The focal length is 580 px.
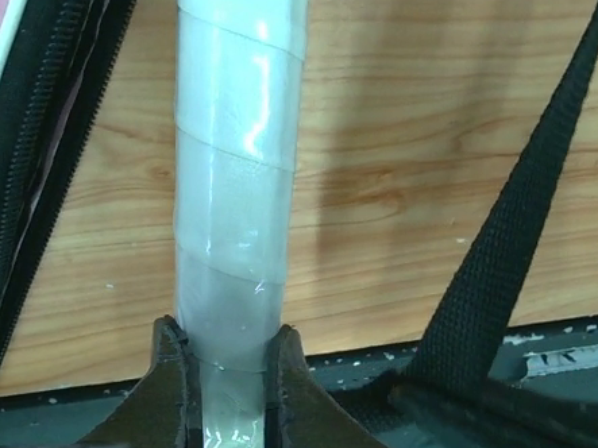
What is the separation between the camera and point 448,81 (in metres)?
0.181

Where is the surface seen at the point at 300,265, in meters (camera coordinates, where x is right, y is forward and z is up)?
(0.000, 0.195, -0.014)

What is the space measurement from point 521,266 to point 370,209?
0.061 m

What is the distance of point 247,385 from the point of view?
0.326 feet

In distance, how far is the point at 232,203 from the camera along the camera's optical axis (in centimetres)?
12.1

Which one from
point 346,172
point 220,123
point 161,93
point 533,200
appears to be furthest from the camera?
point 346,172

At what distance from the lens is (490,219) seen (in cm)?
13.6

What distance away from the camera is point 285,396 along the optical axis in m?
0.095

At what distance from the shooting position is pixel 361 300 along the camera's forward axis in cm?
20.6

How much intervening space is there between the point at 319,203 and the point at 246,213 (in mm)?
68

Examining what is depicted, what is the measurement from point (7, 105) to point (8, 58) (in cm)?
1.2

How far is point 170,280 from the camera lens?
7.33 inches

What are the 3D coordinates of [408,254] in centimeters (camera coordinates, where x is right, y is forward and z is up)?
(3.7, 20.2, -1.1)

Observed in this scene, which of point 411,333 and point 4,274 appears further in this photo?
point 411,333

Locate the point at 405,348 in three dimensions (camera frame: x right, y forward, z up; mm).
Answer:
(39, 219, -47)

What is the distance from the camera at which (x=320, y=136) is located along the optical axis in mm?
178

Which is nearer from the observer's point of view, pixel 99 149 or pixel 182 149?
pixel 182 149

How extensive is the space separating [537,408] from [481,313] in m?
0.027

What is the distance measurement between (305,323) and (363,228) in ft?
0.129

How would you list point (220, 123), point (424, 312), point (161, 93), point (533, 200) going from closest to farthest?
point (220, 123)
point (533, 200)
point (161, 93)
point (424, 312)

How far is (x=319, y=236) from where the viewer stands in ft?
0.630

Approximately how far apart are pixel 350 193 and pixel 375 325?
2.10 inches

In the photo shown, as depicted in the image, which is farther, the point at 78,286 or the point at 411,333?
the point at 411,333
